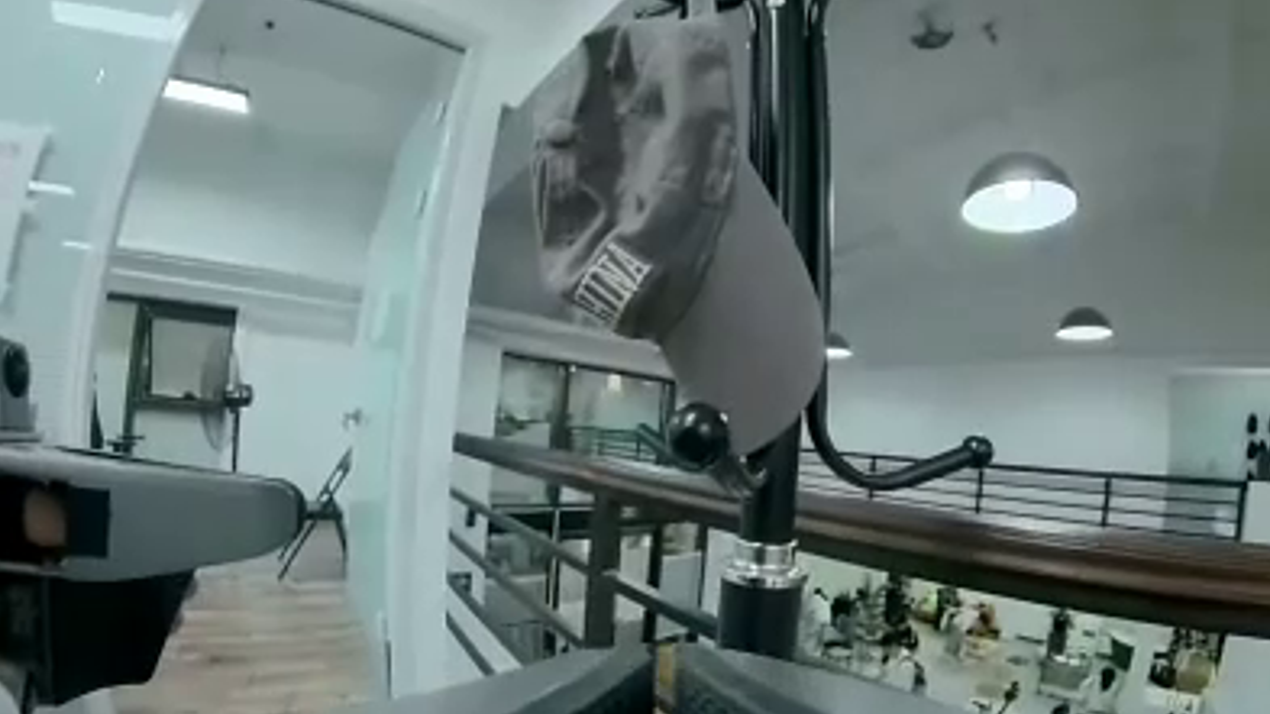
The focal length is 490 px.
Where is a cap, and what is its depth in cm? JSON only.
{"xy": [664, 240], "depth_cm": 22.2}
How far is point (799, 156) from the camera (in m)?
0.273
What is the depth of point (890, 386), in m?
6.206
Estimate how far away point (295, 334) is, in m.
3.335
